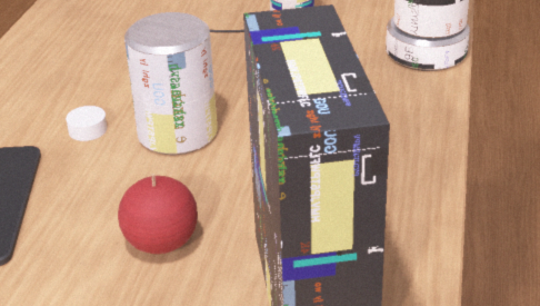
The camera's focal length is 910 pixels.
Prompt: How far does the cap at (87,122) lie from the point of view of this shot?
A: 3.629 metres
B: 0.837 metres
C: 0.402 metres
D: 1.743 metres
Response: B

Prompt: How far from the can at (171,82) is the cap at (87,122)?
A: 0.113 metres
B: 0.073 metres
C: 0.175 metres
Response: A

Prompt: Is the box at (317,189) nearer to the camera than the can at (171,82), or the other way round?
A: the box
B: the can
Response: A

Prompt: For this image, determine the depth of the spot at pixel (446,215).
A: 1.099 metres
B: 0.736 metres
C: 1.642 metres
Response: B

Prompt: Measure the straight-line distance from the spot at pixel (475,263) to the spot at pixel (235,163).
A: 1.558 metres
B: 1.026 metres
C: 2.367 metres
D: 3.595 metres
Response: B

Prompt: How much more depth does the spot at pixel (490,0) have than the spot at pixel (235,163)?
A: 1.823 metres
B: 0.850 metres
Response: A

